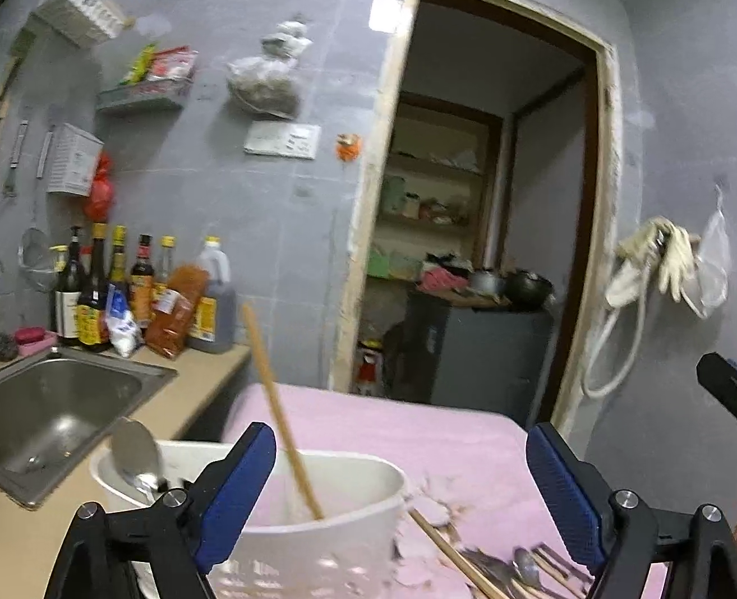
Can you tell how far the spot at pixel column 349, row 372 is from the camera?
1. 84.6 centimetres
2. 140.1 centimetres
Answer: 1
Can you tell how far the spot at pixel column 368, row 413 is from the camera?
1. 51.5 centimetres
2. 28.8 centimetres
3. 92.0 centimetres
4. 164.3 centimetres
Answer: 1
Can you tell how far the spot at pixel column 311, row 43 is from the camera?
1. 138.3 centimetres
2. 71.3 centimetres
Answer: 2
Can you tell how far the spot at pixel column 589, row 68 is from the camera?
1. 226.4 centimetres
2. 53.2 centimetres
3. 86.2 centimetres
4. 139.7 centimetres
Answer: 3
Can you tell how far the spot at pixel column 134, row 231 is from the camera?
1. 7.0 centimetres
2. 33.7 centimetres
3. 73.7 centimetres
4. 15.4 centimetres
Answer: 3
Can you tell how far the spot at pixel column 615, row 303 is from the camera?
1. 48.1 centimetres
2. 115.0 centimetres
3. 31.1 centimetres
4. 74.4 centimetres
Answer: 4
